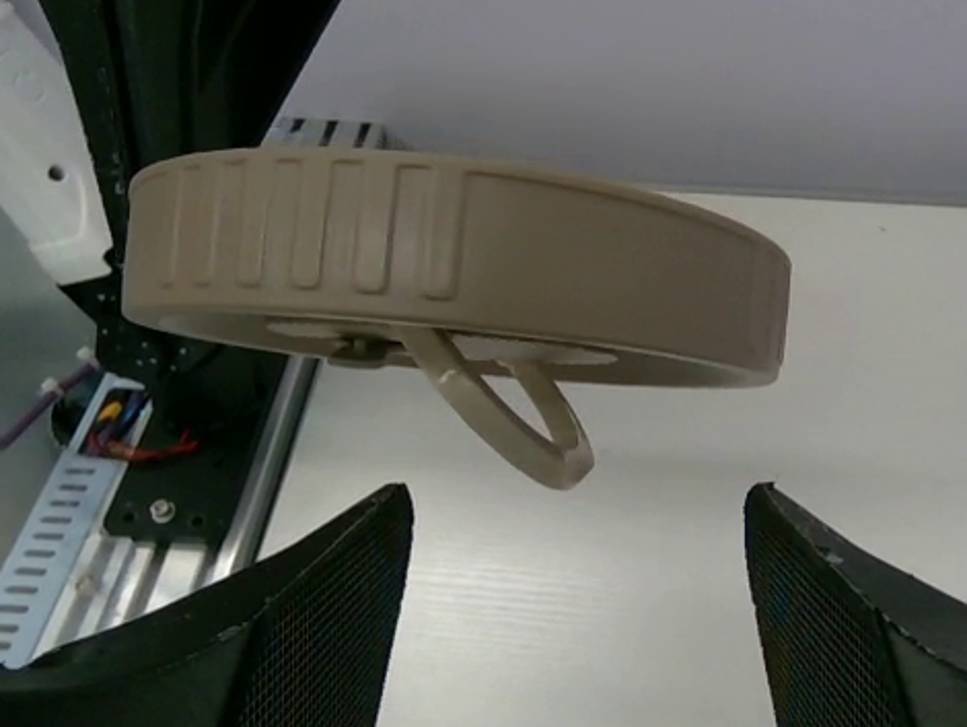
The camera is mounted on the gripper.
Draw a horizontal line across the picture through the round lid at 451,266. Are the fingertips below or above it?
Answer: below
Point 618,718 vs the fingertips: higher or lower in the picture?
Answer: lower
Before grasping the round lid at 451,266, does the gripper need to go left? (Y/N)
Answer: Y
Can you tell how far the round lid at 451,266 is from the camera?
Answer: 9.6 centimeters
